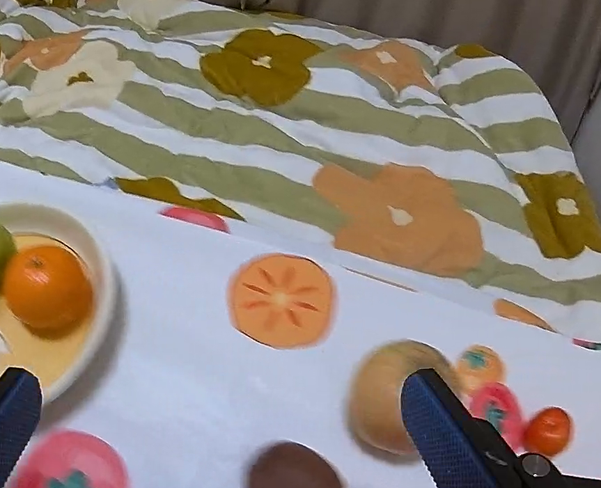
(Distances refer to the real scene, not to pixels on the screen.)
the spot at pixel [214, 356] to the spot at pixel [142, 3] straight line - 1147 mm.
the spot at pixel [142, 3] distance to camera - 1038 mm.
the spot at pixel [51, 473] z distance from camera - 208 mm.
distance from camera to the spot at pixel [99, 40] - 863 mm.
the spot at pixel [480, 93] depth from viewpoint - 905 mm.
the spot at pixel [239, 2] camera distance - 1049 mm.
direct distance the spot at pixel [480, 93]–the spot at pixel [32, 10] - 1266 mm.
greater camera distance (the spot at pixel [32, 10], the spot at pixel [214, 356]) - The spot at pixel [32, 10].
